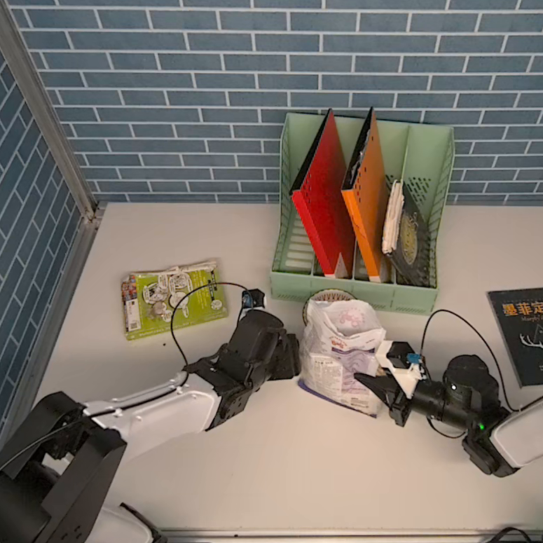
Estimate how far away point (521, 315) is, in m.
1.03
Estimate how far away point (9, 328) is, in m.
0.96
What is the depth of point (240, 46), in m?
0.96
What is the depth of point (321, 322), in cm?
78.5
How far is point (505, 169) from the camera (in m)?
1.20
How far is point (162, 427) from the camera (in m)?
0.55
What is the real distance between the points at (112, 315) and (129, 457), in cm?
59.0
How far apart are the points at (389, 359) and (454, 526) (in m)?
0.29
